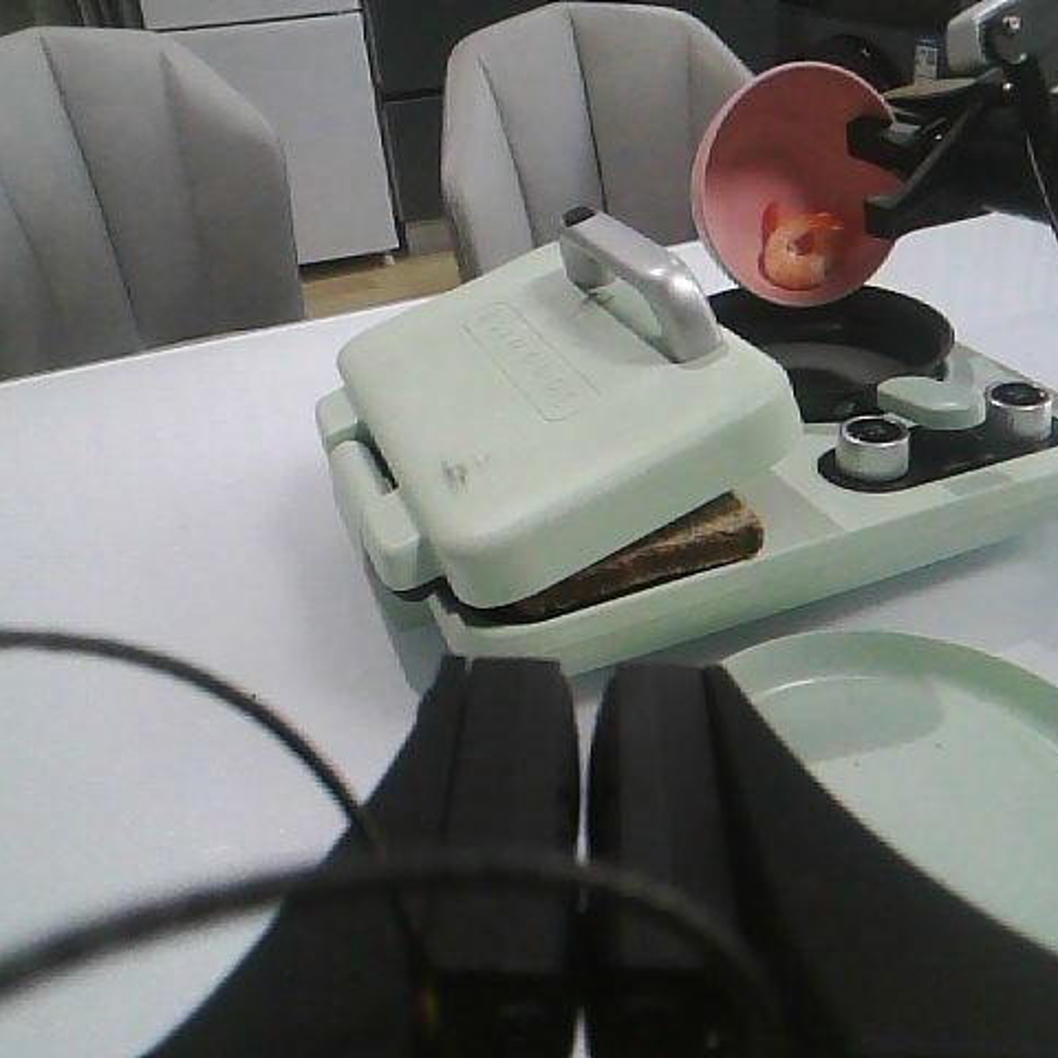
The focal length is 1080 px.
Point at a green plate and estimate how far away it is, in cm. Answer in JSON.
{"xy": [977, 770], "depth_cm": 42.2}
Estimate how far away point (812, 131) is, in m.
0.64
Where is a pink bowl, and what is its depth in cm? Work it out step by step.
Position in the image: (776, 142)
Edges: (796, 62), (796, 305)
Size in pixels = 305 - 62 = 243 px
Physical size ~ 13.3 cm
Depth = focal length * physical size / size in pixels = 1080 * 13.3 / 243 = 59.1 cm
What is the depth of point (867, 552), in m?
0.49
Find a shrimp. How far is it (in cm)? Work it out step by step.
Position in the image: (801, 254)
Edges: (764, 242), (837, 257)
Size in pixels = sqrt((837 - 764)**2 + (257 - 242)**2) = 75 px
Physical size ~ 4.4 cm
Depth = focal length * physical size / size in pixels = 1080 * 4.4 / 75 = 63.4 cm
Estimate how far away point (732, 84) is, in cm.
139.1
